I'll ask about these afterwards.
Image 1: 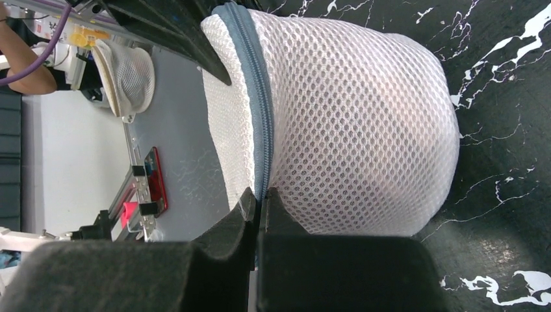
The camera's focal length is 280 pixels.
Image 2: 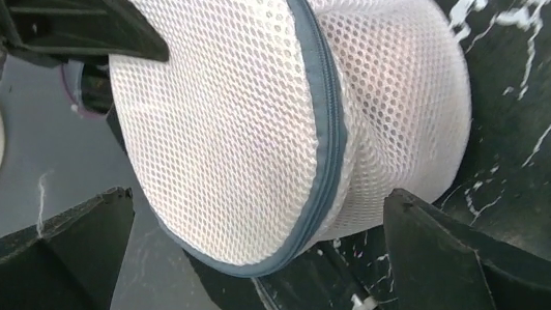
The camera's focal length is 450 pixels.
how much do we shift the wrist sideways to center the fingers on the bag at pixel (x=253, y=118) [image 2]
Left: 0.2cm.
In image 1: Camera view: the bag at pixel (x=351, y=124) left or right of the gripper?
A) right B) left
A)
